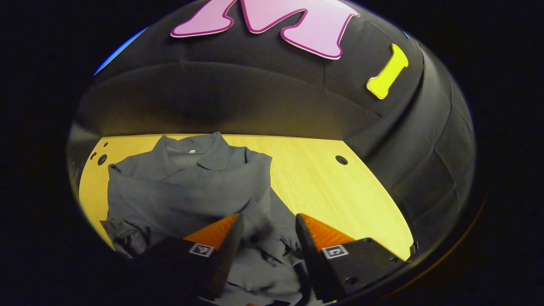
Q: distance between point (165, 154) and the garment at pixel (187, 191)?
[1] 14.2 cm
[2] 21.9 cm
[1]
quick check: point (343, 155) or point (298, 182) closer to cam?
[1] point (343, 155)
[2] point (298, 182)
[2]
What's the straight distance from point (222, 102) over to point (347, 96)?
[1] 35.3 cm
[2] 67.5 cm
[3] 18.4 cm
[1]
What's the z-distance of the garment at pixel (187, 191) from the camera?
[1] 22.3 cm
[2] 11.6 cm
[1]
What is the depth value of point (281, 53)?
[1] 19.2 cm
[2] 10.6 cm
[1]
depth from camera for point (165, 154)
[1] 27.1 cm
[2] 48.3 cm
[1]
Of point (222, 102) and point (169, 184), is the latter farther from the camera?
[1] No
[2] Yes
[1]
